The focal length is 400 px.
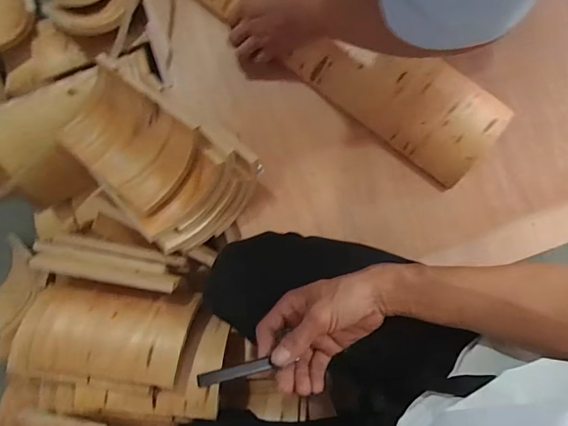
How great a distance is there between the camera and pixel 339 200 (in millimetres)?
608

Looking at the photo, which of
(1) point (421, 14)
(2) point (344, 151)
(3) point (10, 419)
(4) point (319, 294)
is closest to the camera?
(1) point (421, 14)

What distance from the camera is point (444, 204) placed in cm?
57.8

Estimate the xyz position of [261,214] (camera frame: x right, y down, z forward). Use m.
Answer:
(-0.033, 0.002, 0.611)

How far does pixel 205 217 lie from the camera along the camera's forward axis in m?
0.57

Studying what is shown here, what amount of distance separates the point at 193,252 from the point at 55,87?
34.7cm

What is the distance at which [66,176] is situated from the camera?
67.3cm

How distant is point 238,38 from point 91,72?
24.6 cm

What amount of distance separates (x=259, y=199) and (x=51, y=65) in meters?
0.42

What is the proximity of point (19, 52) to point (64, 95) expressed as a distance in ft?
1.16

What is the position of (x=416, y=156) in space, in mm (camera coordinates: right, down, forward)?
(192, -82, 576)

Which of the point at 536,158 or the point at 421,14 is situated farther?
the point at 536,158

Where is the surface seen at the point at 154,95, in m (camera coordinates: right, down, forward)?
(-0.174, -0.158, 0.547)

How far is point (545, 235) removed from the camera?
1.835 feet

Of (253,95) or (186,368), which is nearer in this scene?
(186,368)

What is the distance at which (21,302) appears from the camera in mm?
703

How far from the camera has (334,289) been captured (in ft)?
1.27

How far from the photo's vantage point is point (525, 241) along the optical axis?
1.839 feet

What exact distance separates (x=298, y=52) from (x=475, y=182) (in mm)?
321

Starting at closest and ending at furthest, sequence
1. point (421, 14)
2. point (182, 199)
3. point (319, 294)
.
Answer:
point (421, 14) → point (319, 294) → point (182, 199)

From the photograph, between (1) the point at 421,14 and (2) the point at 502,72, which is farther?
(2) the point at 502,72

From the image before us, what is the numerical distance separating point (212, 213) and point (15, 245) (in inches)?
18.90

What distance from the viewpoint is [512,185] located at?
56.2 centimetres
